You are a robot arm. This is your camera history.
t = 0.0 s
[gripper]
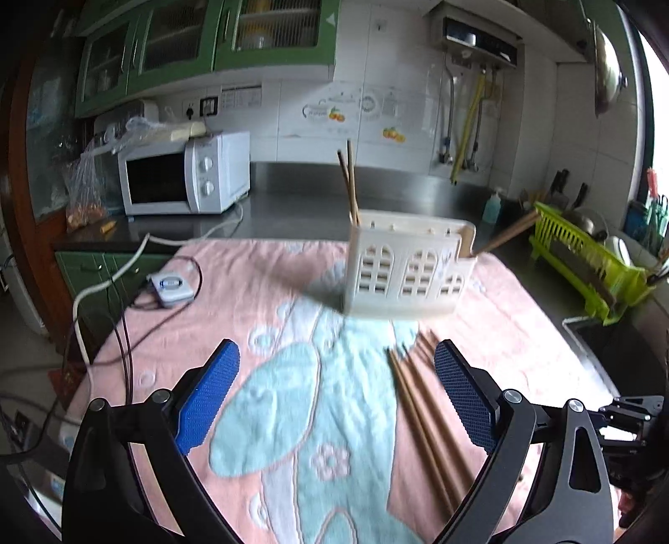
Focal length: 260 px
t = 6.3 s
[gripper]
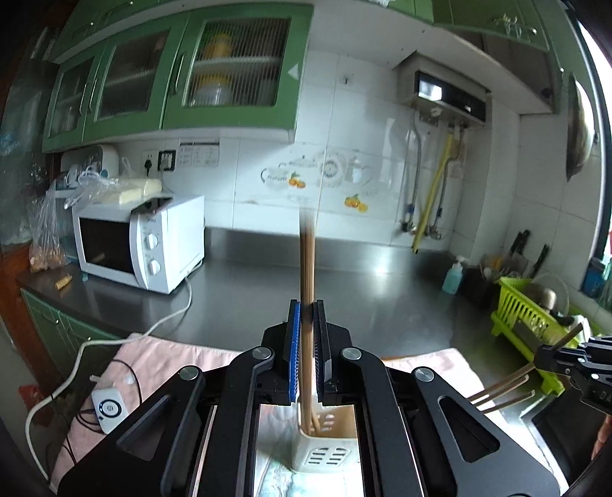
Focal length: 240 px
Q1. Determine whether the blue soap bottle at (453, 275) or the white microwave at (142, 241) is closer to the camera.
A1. The white microwave

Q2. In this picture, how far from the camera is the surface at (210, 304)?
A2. 60.4 centimetres

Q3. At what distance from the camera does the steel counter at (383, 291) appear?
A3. 83.2 centimetres

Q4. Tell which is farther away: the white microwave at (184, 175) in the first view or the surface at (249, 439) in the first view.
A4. The white microwave at (184, 175) in the first view

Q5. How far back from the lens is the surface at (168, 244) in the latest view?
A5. 56.1 centimetres

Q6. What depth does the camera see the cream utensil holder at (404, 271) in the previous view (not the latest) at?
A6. 33.9 centimetres

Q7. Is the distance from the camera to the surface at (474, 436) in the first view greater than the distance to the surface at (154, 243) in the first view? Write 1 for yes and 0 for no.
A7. 0

